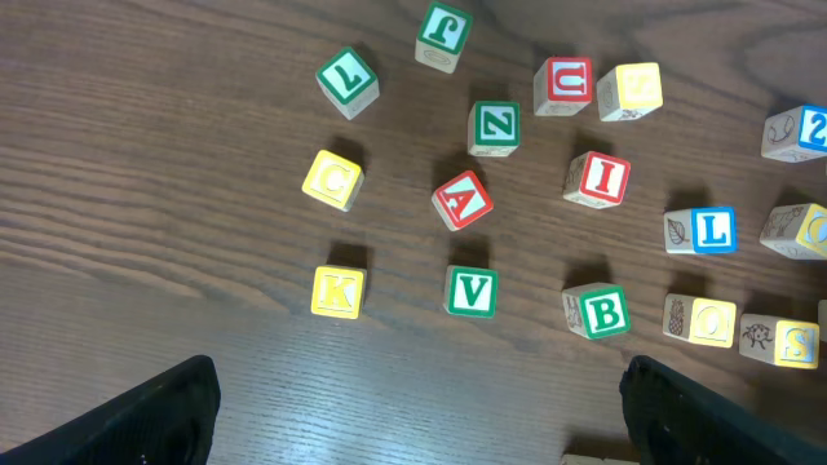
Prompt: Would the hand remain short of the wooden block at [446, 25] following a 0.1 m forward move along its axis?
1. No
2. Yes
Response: 2

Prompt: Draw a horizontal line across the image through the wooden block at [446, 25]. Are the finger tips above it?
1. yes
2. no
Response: 2

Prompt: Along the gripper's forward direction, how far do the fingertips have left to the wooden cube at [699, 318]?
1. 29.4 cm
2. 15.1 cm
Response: 2

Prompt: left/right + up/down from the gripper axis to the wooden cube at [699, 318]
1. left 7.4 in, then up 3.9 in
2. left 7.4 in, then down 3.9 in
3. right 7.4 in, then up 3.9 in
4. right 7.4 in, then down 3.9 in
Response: 4

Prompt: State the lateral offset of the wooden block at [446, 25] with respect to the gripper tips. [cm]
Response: right 2.0 cm

